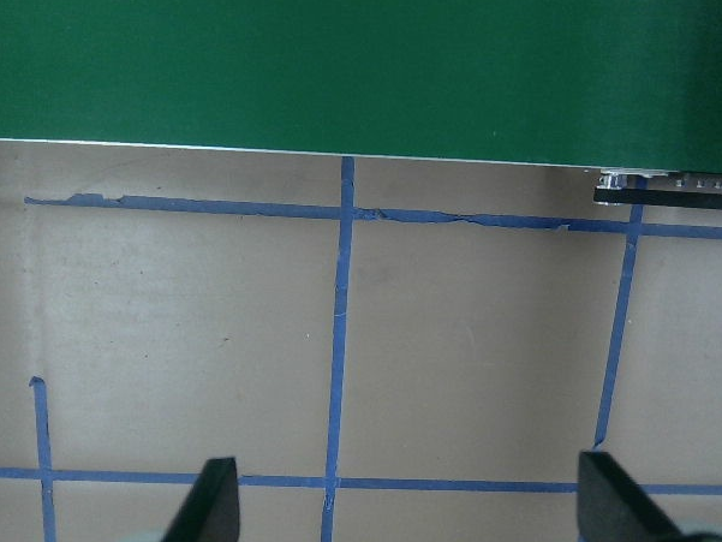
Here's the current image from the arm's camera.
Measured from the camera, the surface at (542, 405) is 498 mm away.
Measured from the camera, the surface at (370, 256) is 459 mm away.
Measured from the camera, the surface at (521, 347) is 484 mm away.
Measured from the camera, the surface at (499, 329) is 479 mm away.
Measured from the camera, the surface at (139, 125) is 355 mm away.
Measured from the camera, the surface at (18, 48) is 344 mm away.
